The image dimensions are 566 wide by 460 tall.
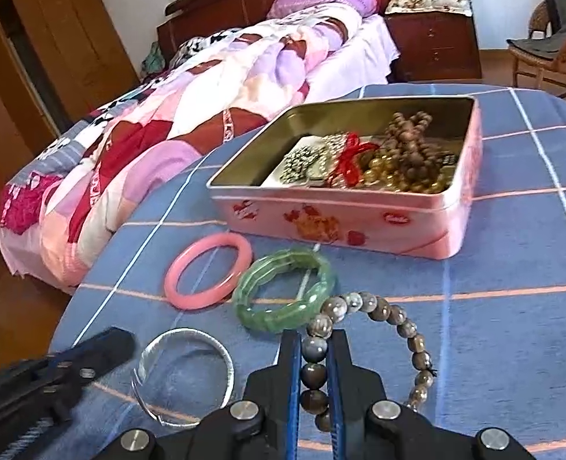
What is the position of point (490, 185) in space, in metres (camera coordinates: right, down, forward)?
(0.152, -0.035, 0.230)

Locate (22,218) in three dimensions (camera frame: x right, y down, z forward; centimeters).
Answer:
(-106.3, -6.1, 116.0)

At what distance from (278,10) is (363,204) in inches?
83.87

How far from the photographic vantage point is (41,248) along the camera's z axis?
92.1 centimetres

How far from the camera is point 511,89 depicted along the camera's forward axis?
1.006ft

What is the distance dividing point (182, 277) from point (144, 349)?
0.231ft

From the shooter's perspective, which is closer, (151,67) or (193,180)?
(193,180)

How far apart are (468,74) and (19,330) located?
2.98 metres

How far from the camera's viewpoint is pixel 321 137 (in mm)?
372

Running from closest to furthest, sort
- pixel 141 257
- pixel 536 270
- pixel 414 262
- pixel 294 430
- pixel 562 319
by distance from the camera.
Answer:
pixel 294 430
pixel 562 319
pixel 536 270
pixel 414 262
pixel 141 257

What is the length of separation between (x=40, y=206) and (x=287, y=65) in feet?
3.21

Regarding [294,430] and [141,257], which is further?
[141,257]

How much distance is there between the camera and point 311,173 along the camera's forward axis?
31.1cm

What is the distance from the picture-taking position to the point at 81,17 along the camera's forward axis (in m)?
2.57

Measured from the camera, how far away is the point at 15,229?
1.25 metres

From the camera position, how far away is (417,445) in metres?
0.06

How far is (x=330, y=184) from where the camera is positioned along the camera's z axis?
28.7cm

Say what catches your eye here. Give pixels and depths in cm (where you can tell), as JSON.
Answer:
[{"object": "green bangle", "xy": [283, 290]}, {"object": "pink bangle", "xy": [208, 271]}, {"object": "pink tin box", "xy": [364, 226], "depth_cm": 21.6}, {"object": "clear bangle", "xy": [185, 377]}, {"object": "grey-brown bead bracelet", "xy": [399, 342]}]
